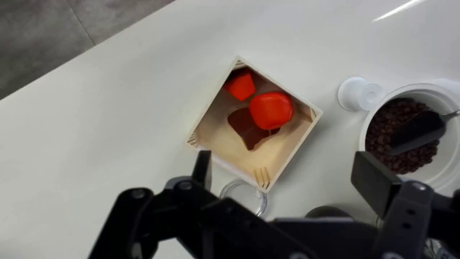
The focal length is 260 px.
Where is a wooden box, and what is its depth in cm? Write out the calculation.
Pixel: (257, 164)
Edges: (212, 100), (294, 153)
Apparent span = √((294 - 212)² + (153 - 100)²) = 98 px
True span ≈ 13.9 cm
Depth = focal length · true span / apparent span = 260 · 13.9 / 98 = 36.9 cm
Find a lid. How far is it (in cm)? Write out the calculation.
Pixel: (238, 190)
Edges: (225, 186), (266, 206)
Apparent span = √((266 - 225)² + (206 - 186)²) = 46 px
True span ≈ 7.5 cm
Depth = focal length · true span / apparent span = 260 · 7.5 / 46 = 42.4 cm
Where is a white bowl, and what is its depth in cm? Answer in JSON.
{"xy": [438, 173], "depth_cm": 37.2}
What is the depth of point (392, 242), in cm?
7.5
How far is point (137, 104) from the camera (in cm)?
38.8
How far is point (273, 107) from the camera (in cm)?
33.4
